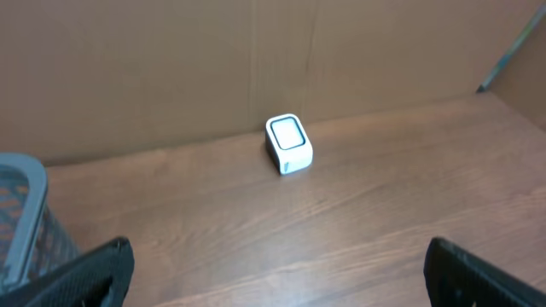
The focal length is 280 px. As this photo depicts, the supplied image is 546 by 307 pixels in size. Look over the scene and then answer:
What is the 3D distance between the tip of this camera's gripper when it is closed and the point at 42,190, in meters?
0.329

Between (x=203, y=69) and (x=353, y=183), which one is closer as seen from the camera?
(x=203, y=69)

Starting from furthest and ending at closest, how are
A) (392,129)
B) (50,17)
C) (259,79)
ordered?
(392,129) > (259,79) > (50,17)

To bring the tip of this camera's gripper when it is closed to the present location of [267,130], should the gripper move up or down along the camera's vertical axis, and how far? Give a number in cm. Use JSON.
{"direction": "up", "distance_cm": 9.2}

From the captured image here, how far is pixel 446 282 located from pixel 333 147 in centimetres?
69.3

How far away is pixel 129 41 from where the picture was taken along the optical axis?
0.524 meters

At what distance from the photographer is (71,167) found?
66.8 cm

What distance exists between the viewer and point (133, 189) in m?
0.636

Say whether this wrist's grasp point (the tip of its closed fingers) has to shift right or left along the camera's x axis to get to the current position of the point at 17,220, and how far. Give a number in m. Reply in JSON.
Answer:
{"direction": "left", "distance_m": 0.363}

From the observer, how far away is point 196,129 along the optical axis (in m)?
0.728

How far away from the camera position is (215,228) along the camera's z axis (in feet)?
1.919

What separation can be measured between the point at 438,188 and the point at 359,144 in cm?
22.4

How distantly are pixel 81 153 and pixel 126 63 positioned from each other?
288 mm

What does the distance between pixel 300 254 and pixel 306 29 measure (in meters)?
0.480

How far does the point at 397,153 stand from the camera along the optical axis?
0.761m

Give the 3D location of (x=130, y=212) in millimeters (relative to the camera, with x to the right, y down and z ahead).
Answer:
(-310, 127, 598)

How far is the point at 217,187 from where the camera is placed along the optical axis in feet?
2.145

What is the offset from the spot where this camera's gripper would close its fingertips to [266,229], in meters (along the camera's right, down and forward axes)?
(-0.014, 0.127, 0.495)

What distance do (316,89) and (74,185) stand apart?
2.079ft

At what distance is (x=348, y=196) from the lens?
25.91 inches

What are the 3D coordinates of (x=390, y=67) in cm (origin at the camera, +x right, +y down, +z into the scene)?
(32.0, -23.8, 75.8)

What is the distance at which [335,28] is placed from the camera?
0.624 meters

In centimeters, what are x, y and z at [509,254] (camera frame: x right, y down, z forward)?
(50.2, 21.3, 58.3)

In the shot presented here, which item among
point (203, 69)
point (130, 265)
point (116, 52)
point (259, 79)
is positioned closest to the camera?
point (130, 265)

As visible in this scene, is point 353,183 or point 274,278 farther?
point 353,183

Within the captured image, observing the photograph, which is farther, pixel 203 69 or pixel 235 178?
pixel 235 178

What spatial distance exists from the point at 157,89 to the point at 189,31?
15.1cm
